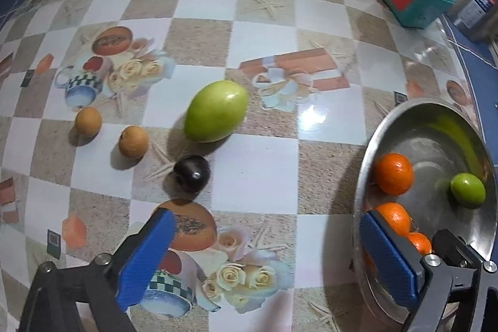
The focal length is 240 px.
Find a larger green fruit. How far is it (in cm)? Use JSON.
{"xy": [216, 111], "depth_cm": 15.6}
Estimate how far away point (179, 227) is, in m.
0.163
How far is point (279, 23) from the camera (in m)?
0.229
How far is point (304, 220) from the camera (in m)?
0.178
